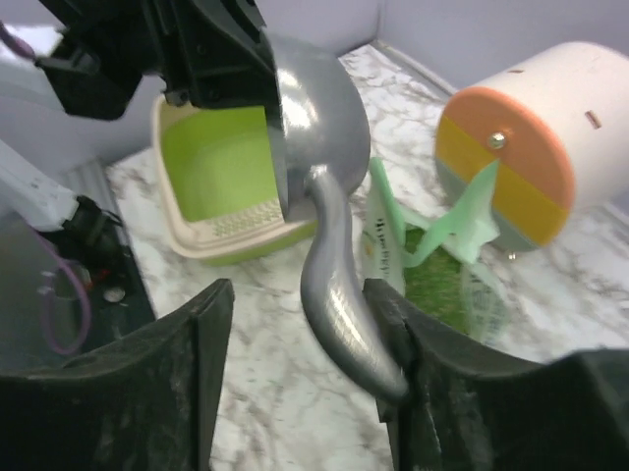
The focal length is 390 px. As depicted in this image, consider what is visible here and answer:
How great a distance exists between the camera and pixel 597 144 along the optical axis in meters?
0.43

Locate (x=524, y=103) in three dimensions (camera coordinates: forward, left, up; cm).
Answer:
(44.0, -23.9, 15.4)

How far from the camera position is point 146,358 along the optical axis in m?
0.07

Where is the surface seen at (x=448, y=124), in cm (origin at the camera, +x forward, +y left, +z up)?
(55.5, -19.1, 16.3)

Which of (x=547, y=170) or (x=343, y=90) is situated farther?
(x=547, y=170)

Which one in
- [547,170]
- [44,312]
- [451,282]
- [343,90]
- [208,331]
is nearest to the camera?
[208,331]

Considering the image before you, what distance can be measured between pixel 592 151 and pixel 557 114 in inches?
2.22

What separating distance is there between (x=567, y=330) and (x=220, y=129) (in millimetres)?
722

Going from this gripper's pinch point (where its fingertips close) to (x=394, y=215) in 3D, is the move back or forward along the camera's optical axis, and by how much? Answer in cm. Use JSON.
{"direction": "forward", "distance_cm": 18.0}

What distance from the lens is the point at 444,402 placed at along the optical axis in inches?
2.50

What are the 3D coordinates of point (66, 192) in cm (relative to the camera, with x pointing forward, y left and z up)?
(58.5, 38.2, 6.8)

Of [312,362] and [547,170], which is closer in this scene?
[547,170]

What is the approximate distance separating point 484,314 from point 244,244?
1.169ft

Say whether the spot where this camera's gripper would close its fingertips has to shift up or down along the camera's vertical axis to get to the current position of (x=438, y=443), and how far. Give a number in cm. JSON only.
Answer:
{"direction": "down", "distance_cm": 1.9}

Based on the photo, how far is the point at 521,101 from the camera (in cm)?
44.2

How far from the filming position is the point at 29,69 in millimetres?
342

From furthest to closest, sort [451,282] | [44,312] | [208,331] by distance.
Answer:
1. [44,312]
2. [451,282]
3. [208,331]

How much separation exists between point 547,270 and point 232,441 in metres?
0.53

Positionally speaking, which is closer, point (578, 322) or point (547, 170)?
point (547, 170)

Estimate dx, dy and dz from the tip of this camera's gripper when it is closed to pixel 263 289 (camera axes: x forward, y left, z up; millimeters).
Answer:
(489, 80, -69)

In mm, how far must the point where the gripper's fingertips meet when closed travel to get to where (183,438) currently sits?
70

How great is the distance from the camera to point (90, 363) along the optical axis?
0.230 feet

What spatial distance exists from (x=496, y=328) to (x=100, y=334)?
59.3 cm

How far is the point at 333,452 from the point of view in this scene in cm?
49.7

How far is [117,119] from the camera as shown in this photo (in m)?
0.37

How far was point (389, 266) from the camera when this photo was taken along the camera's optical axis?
383 millimetres

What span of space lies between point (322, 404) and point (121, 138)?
2.390 feet
